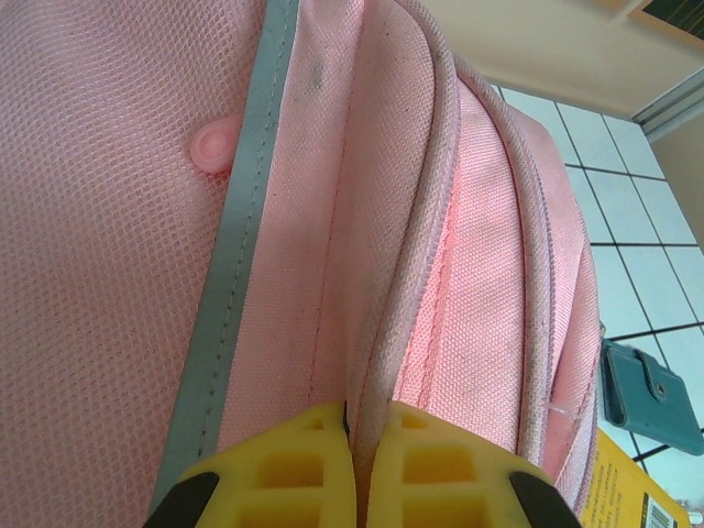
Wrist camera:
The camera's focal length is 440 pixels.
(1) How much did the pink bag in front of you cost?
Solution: I can't tell what the bag cost from this photo.
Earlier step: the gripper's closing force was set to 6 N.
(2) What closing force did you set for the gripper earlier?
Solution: I set the gripper's closing force to 6 N.
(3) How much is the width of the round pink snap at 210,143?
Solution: 0.012 meters
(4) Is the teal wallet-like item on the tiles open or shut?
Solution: Shut
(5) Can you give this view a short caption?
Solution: Yellow gripper at a pink bag's piped edge
